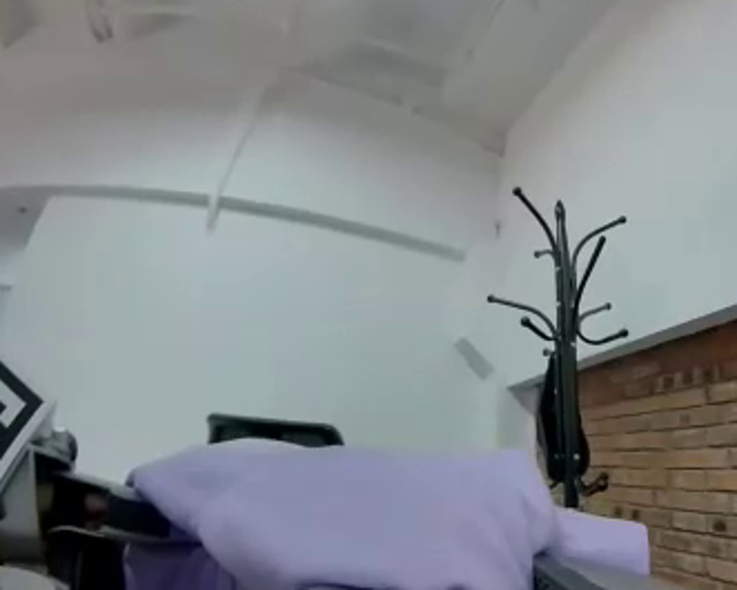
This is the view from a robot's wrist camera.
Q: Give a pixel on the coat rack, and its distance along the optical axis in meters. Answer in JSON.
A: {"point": [566, 361], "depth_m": 0.61}
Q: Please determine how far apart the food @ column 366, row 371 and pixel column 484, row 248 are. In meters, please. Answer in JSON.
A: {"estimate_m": null}
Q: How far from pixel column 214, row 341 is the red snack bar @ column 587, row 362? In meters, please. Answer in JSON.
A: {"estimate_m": null}
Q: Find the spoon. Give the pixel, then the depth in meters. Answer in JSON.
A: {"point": null, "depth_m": null}
